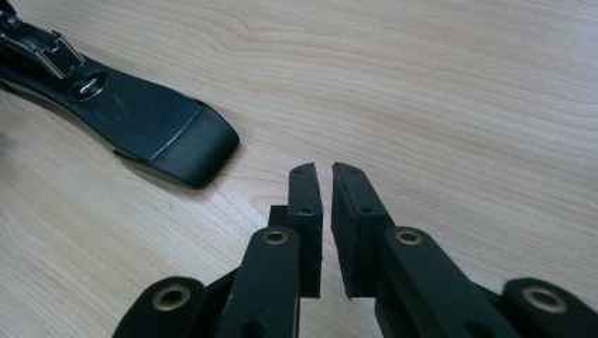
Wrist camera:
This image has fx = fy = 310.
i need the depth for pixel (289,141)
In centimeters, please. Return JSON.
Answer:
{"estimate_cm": 17.4}
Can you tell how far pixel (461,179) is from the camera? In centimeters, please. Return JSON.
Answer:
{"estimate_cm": 14.9}
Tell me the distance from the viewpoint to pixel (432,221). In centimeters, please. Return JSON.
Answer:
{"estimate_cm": 14.0}
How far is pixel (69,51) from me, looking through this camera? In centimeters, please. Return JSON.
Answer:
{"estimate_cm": 17.5}
